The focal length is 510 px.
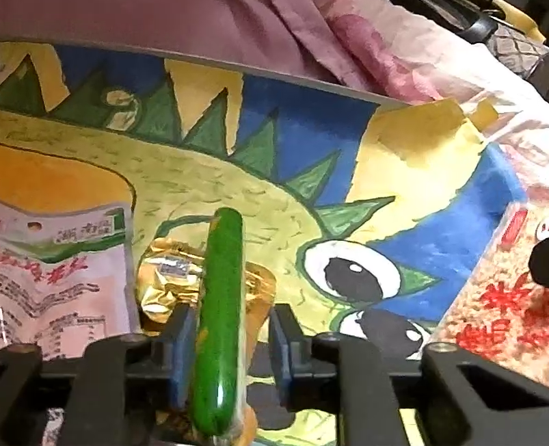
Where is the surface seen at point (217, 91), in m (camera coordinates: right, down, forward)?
(-0.037, -0.087, 0.326)

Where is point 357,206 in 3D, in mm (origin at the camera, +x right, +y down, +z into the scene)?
(51, -10, 306)

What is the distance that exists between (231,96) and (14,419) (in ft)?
0.934

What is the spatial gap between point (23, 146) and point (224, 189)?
0.119 metres

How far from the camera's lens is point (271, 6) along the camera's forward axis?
427mm

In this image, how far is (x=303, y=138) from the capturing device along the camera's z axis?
1.098 ft

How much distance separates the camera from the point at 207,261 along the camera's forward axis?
0.707 ft

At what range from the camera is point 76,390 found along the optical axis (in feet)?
0.255

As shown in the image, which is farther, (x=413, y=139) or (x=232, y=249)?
(x=413, y=139)

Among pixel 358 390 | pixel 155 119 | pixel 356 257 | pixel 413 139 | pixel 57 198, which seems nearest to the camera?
pixel 358 390

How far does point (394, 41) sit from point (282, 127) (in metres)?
0.168

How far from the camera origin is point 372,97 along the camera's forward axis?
34.7 cm

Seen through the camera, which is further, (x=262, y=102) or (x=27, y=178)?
(x=262, y=102)

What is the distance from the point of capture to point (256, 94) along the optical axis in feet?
1.092

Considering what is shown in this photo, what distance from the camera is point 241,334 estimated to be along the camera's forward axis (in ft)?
0.591

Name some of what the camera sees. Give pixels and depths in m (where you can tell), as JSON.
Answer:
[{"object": "gold foil packet", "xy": [173, 278], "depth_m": 0.222}, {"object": "green stick-shaped snack", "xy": [221, 321], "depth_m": 0.179}, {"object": "clear white snack pouch", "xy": [4, 293]}]

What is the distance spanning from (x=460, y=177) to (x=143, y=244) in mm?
219

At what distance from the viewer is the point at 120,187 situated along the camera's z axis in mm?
261
